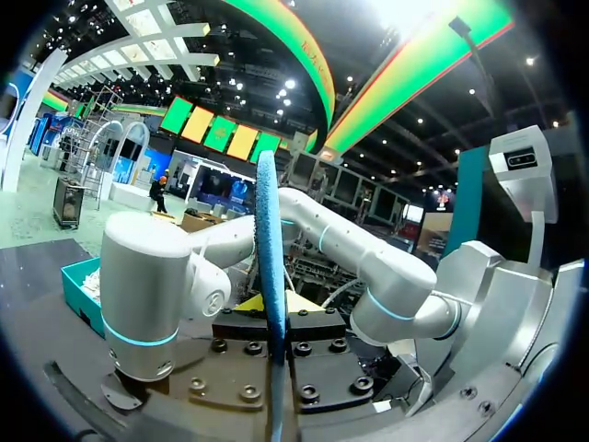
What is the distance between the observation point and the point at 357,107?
12.954 ft

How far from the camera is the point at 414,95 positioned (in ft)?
9.027

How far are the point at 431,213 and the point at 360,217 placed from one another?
18.103 feet

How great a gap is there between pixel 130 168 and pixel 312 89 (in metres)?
5.636

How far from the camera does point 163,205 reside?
427.8 cm

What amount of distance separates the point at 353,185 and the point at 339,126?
136.16 inches

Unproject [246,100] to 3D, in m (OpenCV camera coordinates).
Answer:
(-1.476, -4.266, 5.920)

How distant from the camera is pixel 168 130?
5.613 m

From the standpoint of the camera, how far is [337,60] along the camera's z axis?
11.510 feet

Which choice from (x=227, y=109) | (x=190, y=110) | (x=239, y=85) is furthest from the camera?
(x=227, y=109)

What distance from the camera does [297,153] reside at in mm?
2270

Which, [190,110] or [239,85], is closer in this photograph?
[239,85]

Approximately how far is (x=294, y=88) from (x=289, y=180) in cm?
421.1

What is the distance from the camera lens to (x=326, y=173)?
230.8cm

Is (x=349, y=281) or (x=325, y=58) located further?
(x=325, y=58)

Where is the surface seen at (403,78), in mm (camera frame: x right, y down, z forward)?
(2247, -2742, 2511)

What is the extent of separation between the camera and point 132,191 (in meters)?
4.053

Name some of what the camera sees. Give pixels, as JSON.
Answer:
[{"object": "insole", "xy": [269, 277]}]
